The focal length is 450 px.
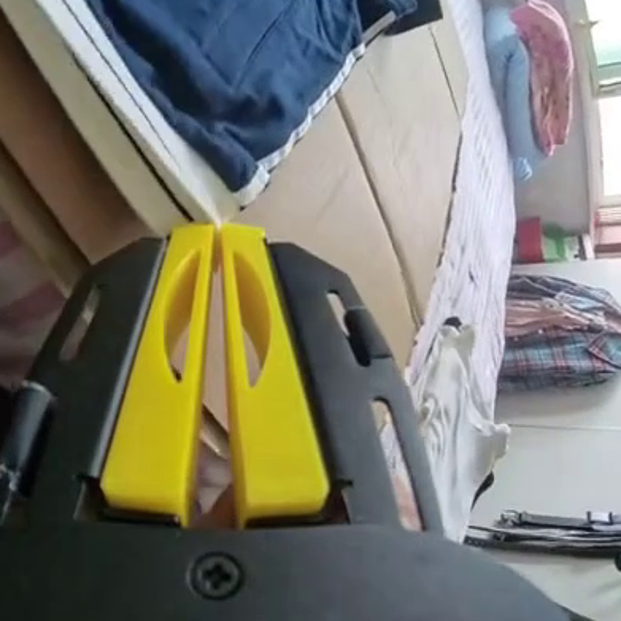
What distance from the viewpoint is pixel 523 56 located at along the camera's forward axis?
168.4 centimetres

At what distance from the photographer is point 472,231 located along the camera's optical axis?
3.711ft

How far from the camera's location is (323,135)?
382 mm

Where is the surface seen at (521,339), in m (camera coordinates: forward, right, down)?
(2.234, 1.093, 0.170)

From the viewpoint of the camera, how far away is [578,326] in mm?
2136

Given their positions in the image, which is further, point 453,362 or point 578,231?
point 578,231

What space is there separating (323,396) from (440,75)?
0.89 meters

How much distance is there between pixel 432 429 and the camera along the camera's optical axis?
69.5 centimetres

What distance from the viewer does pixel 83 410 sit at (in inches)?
2.66

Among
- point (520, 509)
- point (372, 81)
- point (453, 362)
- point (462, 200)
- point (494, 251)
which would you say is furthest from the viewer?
point (520, 509)

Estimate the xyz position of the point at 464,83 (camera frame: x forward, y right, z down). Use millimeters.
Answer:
(1032, 419, -556)

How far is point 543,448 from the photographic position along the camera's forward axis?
201.9 centimetres

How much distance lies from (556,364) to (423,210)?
1.86 m

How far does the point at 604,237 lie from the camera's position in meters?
2.85

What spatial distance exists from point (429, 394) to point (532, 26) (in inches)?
70.38

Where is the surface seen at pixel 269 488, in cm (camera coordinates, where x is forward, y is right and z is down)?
(6.6, -0.5, 2.7)

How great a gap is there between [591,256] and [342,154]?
9.753 ft

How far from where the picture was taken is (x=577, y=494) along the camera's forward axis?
179.9 cm

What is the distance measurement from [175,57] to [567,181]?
3.09 metres

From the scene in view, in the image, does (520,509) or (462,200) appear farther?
(520,509)

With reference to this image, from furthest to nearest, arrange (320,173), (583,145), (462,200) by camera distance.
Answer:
(583,145) > (462,200) > (320,173)

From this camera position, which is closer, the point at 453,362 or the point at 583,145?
the point at 453,362

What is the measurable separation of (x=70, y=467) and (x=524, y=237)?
3.22m
